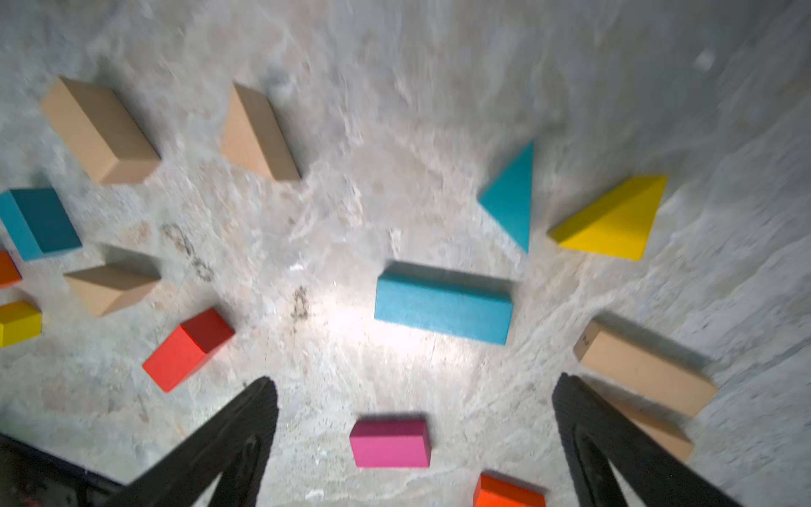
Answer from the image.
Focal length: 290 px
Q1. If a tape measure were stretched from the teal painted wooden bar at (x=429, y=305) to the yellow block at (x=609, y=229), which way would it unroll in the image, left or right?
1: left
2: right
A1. 2

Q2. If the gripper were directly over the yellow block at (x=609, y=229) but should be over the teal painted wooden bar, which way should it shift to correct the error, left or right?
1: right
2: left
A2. 2

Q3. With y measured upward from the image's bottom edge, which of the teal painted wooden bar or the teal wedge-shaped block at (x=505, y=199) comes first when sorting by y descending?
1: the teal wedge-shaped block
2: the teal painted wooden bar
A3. 1

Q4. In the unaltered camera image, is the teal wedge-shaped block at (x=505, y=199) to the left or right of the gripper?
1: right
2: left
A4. 1

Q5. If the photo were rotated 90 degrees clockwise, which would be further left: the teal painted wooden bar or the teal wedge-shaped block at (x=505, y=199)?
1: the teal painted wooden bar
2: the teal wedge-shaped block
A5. 1

